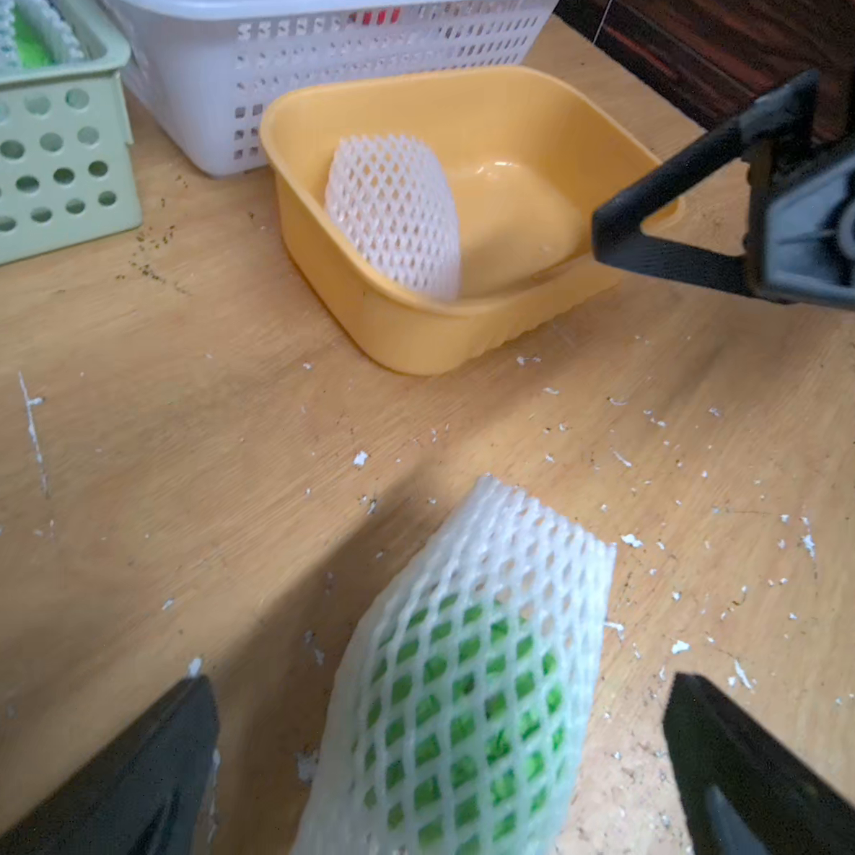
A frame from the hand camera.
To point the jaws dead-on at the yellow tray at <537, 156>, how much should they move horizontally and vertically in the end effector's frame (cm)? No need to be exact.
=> right by 8 and up by 9
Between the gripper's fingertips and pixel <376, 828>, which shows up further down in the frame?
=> pixel <376, 828>
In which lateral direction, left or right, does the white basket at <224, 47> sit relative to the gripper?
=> left
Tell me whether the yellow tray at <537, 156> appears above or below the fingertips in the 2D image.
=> above
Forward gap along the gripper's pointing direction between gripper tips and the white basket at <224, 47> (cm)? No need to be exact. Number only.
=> 21
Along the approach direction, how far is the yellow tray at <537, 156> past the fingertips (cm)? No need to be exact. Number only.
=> 36
